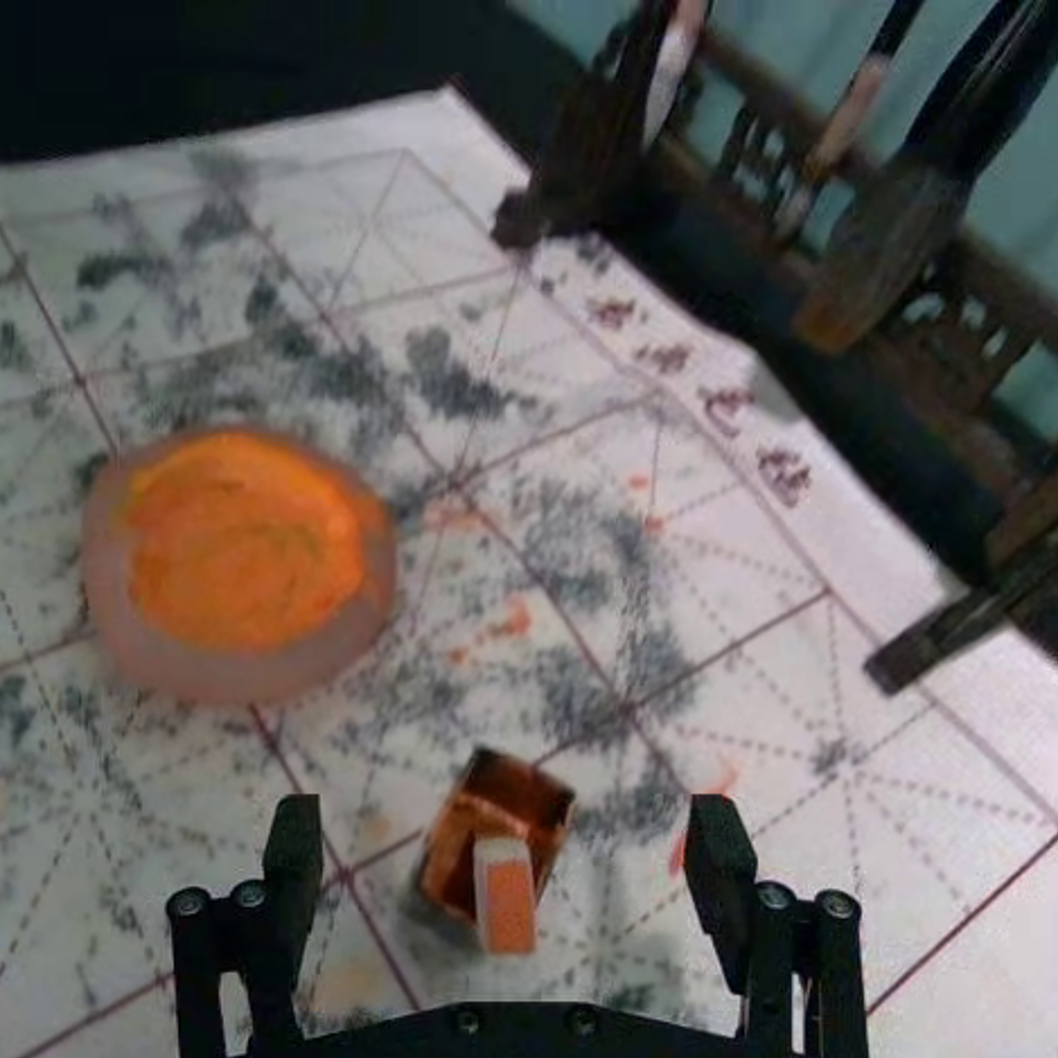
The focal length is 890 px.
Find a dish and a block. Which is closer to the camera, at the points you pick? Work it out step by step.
Dish: pixel (222, 671), depth ≈ 24.9 cm
Block: pixel (506, 896), depth ≈ 16.6 cm
Depths: 16.6 < 24.9
Closer: block
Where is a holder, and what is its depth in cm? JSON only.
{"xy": [517, 792], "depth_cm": 20.8}
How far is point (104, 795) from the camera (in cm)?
23.4
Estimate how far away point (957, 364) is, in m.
0.29
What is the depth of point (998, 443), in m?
0.29
